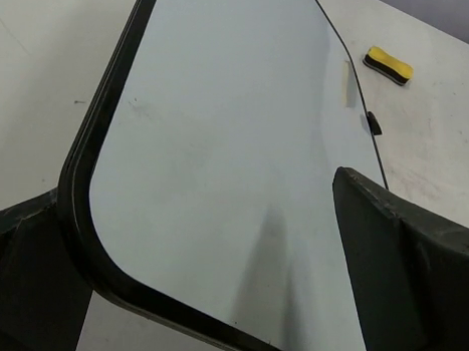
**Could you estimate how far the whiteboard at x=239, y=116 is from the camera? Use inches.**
Approximately 6.9 in.

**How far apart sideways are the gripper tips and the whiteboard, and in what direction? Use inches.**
0.2 in right.

